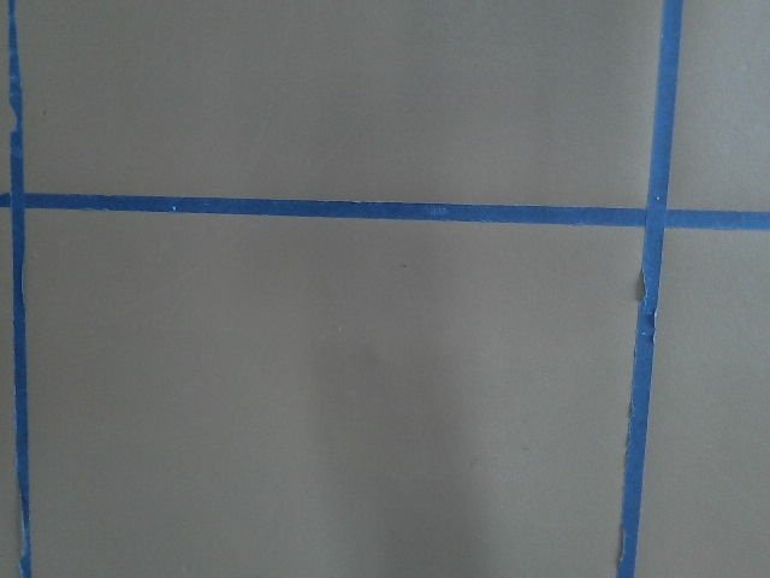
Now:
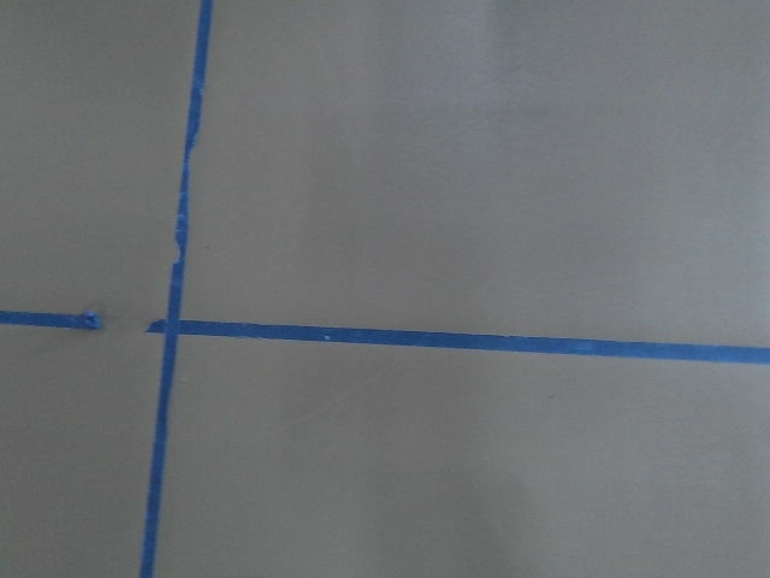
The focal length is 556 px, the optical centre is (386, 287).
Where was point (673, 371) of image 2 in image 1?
[529, 235]
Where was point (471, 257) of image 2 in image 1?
[320, 115]
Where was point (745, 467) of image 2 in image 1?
[597, 333]
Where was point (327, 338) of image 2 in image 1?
[175, 209]
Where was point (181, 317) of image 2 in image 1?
[25, 190]
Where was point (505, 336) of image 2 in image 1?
[358, 202]
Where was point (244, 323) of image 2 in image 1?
[89, 194]
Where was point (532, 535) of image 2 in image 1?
[384, 402]
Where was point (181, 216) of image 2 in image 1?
[13, 77]
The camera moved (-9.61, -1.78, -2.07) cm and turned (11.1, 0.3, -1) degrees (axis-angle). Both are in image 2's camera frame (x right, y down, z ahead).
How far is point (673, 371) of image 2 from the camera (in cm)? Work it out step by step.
Same point in image 1: (529, 235)
Lens distortion: small
Corrected for the turn = (529, 235) rotated by (-11.1, -0.3, 1) degrees = (526, 346)
Shift in x = 526 - 673 = -147 px
Pixels from centre = 526 - 386 = 140 px
Depth = (focal length · move right - pixels from centre · move ahead) / shift = (556 · (-9.61) - 140 · (-2.07)) / (-147) = (-5343.16 - (-289.8)) / (-147) = -5053.36 / (-147) = 34.4 cm
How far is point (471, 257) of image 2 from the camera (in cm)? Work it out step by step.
Same point in image 1: (320, 115)
Lens distortion: small
Corrected for the turn = (320, 115) rotated by (-11.1, -0.3, 1) degrees = (322, 227)
Shift in x = 322 - 471 = -149 px
Pixels from centre = 322 - 386 = -64 px
Depth = (focal length · move right - pixels from centre · move ahead) / shift = (556 · (-9.61) - (-64) · (-2.07)) / (-149) = (-5343.16 - 132.48) / (-149) = -5475.64 / (-149) = 36.7 cm
